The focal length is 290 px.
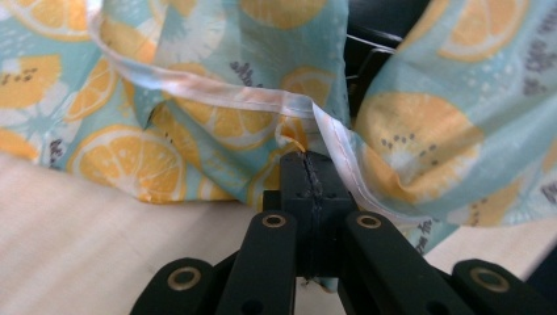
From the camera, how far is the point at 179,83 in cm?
11.2

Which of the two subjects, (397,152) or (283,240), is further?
(397,152)

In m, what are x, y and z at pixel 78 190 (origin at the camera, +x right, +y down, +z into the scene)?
(-0.096, 0.016, 0.135)

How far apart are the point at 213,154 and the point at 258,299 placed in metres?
0.078

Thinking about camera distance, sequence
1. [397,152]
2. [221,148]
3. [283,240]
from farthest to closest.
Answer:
1. [221,148]
2. [397,152]
3. [283,240]

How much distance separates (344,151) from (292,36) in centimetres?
5.0

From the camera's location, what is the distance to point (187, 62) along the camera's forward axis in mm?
132

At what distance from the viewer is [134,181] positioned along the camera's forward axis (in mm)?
117

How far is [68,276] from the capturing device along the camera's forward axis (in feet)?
0.426

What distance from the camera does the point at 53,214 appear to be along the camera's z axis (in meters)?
0.134

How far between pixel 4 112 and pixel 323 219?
140mm

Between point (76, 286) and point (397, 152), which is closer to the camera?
point (397, 152)

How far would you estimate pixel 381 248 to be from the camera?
0.062m

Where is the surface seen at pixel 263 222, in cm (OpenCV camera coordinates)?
(-0.4, 1.6, 7.1)

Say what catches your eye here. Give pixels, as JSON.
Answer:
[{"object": "white hem", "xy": [217, 92]}]

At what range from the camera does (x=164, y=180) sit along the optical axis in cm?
11.8

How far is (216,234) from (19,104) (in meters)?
0.102

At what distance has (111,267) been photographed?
129 millimetres
